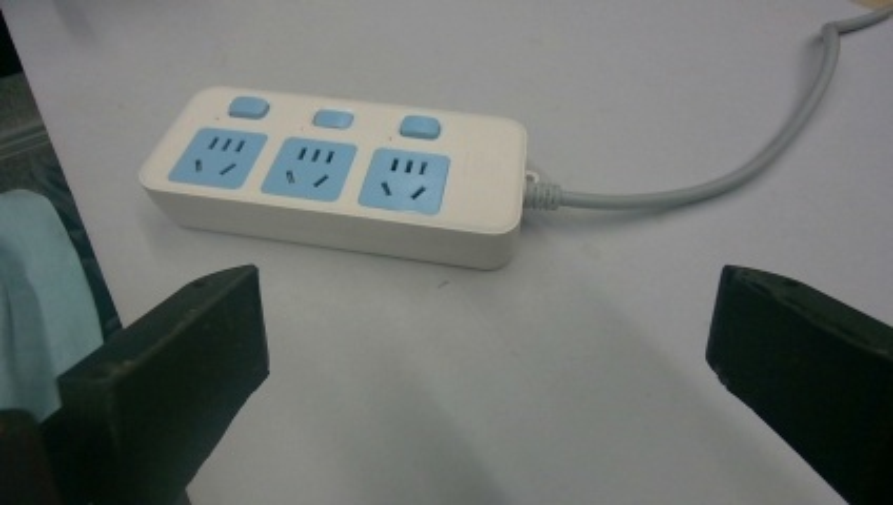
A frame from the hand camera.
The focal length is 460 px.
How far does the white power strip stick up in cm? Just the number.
3.1
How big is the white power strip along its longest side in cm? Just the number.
16.3
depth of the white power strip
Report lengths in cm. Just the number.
19.4
